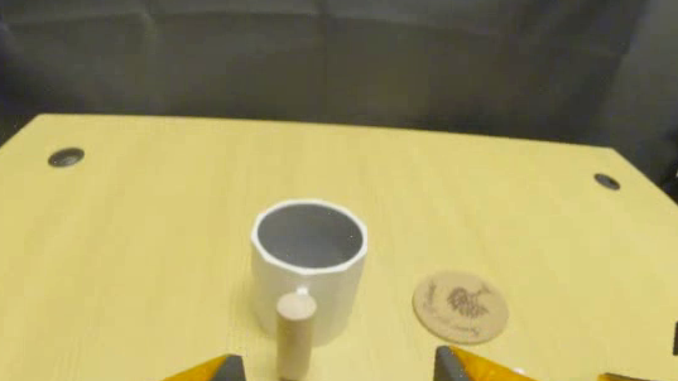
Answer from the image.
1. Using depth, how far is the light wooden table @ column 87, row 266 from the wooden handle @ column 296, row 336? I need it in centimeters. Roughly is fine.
24
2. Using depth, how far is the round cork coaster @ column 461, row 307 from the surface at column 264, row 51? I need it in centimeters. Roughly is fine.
58
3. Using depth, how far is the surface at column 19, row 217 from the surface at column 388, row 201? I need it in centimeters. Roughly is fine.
46
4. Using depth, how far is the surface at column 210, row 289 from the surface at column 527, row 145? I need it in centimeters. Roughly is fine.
63
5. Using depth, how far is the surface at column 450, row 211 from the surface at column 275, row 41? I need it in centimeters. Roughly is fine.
45
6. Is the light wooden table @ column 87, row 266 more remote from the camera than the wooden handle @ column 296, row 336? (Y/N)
Y.
